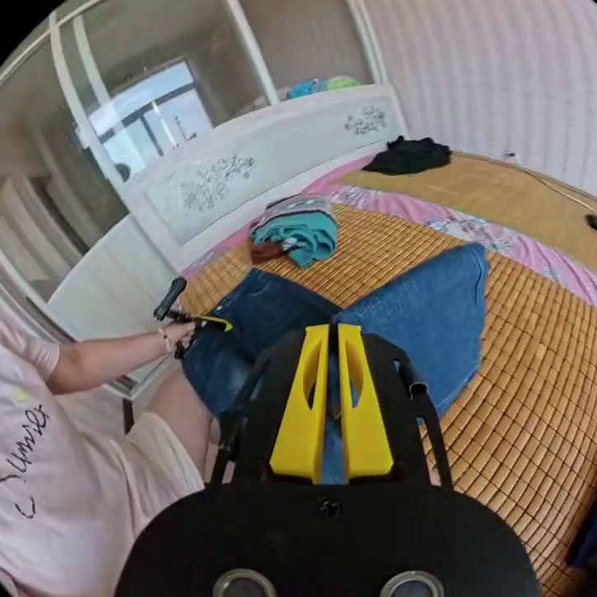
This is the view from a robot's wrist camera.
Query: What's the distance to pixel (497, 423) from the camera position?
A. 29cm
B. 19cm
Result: A
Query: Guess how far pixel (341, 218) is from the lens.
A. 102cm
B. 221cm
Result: A
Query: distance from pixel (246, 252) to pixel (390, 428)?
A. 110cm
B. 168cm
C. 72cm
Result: A
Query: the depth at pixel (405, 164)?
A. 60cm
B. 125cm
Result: B
